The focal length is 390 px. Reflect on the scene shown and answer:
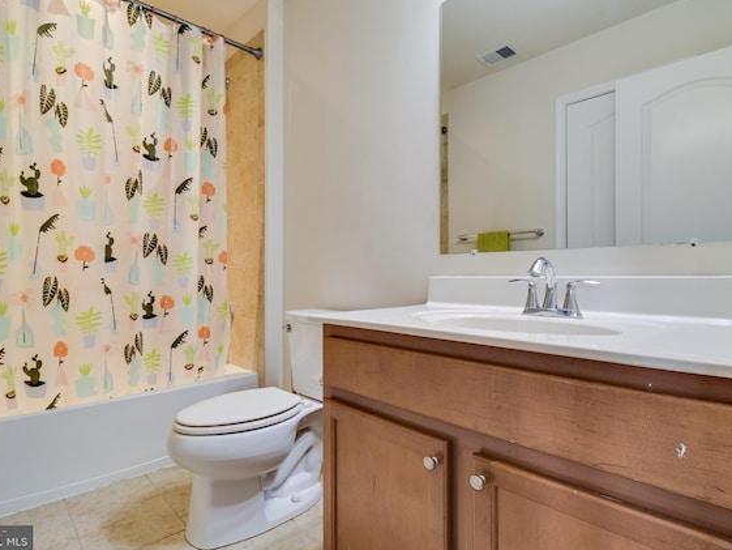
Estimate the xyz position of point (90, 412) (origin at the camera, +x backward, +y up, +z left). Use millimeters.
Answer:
(-1571, -560, 1125)

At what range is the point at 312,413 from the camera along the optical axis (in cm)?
152

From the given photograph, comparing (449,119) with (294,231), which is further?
(294,231)

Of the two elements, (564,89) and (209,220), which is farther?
(209,220)

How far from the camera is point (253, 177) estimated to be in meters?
2.21

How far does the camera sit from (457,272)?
134cm

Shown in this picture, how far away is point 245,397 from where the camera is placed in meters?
1.44

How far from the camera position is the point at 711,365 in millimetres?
459

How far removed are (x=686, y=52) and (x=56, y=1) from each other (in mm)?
2149

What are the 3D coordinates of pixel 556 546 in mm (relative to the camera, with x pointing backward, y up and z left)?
(-582, -403, -283)

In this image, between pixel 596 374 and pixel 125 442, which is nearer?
pixel 596 374

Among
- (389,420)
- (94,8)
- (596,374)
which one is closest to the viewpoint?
(596,374)

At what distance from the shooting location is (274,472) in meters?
1.44

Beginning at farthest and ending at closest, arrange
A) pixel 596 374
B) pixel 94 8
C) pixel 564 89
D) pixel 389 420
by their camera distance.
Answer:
pixel 94 8
pixel 564 89
pixel 389 420
pixel 596 374

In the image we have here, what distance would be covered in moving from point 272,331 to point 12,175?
1231 millimetres

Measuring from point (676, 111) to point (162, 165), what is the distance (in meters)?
1.90

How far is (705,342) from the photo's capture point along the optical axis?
587 mm

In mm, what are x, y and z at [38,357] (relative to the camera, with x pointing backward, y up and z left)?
(-1490, -319, 1271)

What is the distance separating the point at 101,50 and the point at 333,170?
3.58ft

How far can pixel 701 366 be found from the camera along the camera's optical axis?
47 cm

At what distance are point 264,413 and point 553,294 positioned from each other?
0.96m

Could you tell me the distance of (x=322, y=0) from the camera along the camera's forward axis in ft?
6.00

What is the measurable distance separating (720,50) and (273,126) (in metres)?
1.75
